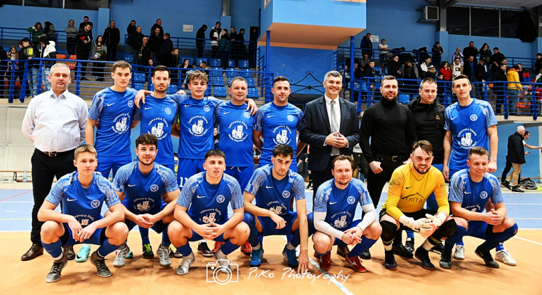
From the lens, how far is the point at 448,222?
4016mm

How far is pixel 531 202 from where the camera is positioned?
934 cm

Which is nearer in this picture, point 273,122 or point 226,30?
point 273,122

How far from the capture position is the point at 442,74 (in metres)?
14.5

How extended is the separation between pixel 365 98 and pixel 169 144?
1135cm

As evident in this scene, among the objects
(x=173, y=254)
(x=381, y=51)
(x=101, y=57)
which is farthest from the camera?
(x=381, y=51)

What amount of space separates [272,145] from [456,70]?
13.1m

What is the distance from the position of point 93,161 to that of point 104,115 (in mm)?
935

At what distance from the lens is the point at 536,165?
1600cm

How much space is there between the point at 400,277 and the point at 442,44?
16.3 metres

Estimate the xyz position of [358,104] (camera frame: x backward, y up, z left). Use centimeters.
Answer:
(-1281, 138, -282)

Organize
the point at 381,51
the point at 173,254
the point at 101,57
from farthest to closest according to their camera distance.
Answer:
the point at 381,51, the point at 101,57, the point at 173,254

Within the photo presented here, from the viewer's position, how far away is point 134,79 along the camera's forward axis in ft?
40.0

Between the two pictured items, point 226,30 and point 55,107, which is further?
point 226,30

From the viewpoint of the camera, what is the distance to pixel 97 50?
13547mm

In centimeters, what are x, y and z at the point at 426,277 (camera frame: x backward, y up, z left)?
(-387, -127, -153)

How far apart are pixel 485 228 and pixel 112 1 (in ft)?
52.4

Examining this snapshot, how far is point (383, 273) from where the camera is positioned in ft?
13.0

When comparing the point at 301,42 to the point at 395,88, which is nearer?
the point at 395,88

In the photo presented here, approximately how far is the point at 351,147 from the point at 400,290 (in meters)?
1.71

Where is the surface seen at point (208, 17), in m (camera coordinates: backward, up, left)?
(-16.67, 5.49, 2.65)

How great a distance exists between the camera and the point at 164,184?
162 inches

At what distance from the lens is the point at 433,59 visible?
1675 centimetres
